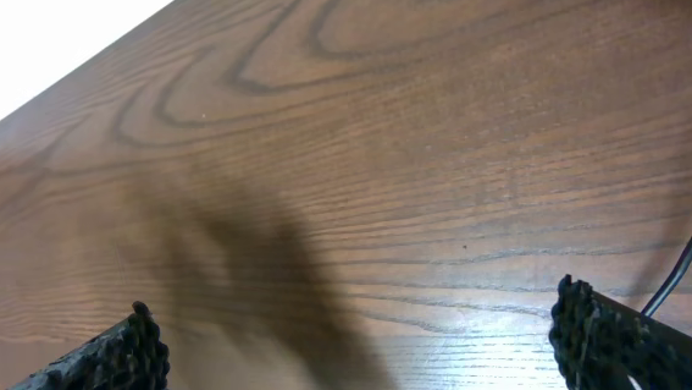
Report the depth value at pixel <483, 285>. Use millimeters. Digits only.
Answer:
279
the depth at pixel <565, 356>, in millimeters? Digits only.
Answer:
84
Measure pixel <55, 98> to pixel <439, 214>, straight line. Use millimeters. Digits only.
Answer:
531
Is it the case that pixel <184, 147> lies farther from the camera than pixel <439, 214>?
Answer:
Yes.
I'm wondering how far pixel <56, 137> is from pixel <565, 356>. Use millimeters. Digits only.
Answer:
634
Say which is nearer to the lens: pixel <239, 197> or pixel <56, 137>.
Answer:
pixel <239, 197>
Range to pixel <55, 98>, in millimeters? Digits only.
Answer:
520
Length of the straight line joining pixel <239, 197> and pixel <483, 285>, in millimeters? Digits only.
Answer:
231
